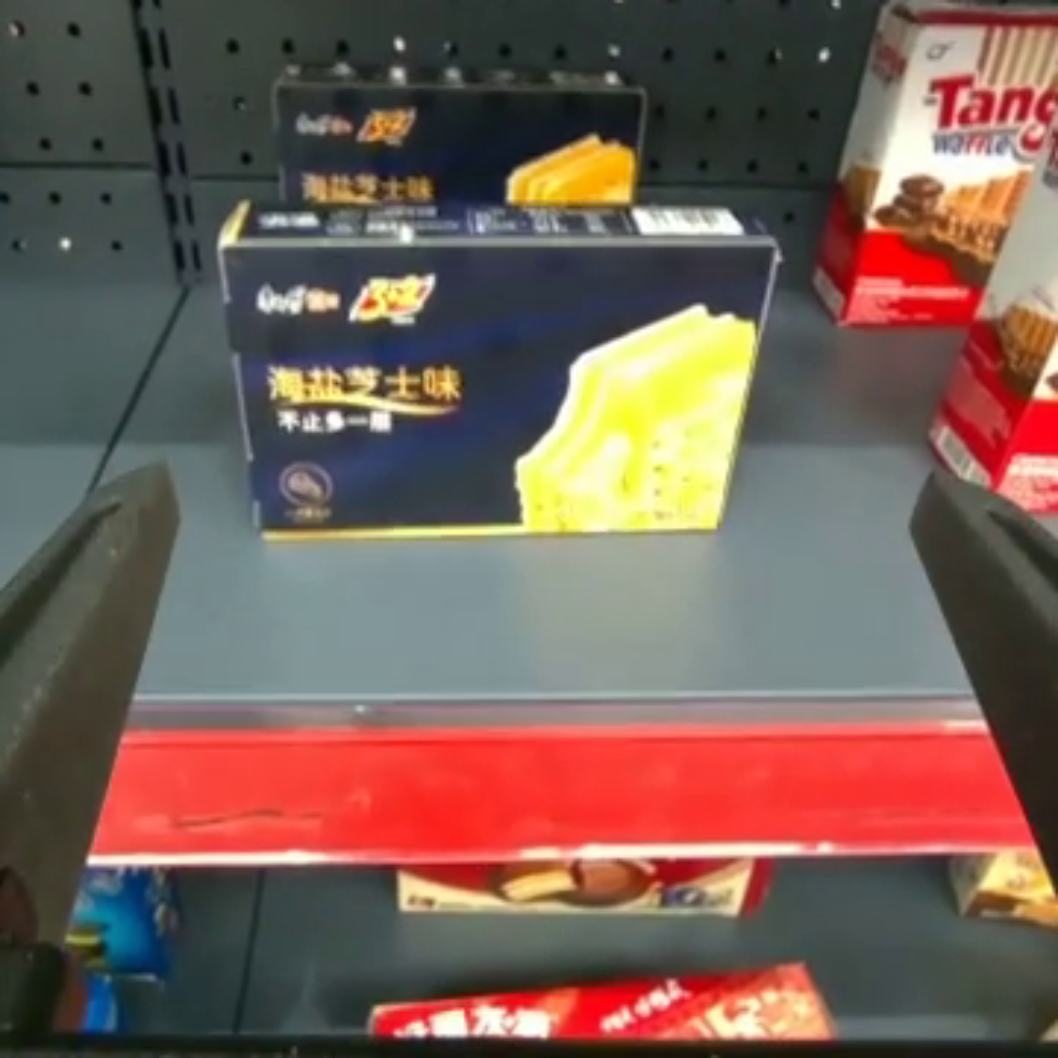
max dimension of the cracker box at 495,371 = 0.16m
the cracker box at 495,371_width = 0.10m
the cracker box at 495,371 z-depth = 0.29m
